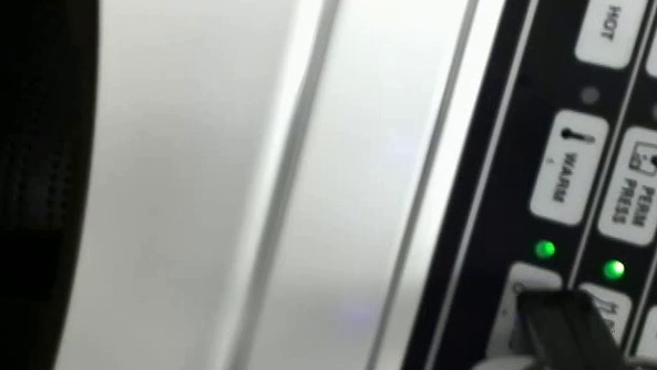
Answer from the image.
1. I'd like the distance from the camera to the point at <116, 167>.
242 millimetres
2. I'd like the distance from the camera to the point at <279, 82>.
211 millimetres
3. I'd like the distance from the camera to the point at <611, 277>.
165 millimetres
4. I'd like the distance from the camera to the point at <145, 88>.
238 millimetres
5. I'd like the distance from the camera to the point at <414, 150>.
189 millimetres
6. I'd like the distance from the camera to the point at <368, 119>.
196 millimetres
